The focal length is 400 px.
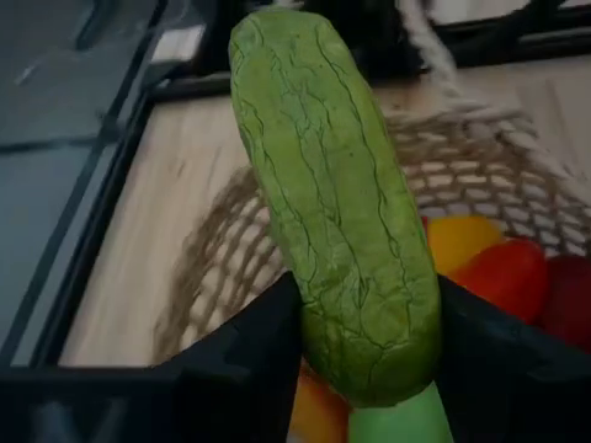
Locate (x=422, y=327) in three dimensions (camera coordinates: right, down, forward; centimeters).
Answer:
(2.8, 2.3, 8.4)

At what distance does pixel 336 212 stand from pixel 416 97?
1.551 feet

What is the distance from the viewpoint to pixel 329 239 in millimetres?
91

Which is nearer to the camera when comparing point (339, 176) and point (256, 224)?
point (339, 176)

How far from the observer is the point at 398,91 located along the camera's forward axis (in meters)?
0.52

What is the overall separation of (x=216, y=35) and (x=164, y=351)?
0.26 metres

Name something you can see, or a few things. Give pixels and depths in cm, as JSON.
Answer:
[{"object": "green cucumber", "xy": [331, 209], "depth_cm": 9.2}]

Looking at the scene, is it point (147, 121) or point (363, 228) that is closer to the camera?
point (363, 228)

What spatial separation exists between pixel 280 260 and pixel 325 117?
0.27 metres

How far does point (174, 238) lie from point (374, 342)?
0.44 metres

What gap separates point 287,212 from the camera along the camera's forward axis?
0.09 m

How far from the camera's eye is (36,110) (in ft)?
7.71

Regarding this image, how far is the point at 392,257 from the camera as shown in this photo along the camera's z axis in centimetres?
8.8

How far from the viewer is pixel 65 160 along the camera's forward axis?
2.06 m

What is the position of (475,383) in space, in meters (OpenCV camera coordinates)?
(0.034, 0.030, 0.071)

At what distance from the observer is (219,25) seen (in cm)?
34.8

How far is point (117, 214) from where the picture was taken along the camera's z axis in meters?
0.54

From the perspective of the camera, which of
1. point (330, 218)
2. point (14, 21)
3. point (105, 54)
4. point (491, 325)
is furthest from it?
point (14, 21)
